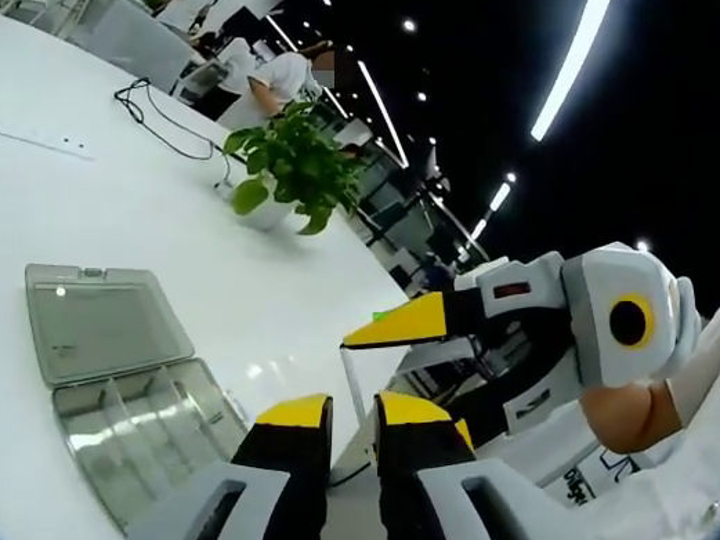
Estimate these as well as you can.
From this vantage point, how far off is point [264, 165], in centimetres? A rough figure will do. Looks like 58 centimetres.
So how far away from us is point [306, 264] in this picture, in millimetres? Estimated at 789 millimetres.
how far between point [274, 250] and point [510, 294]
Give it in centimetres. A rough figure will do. They're about 61 centimetres apart.
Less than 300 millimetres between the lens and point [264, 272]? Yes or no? no
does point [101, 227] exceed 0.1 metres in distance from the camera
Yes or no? yes
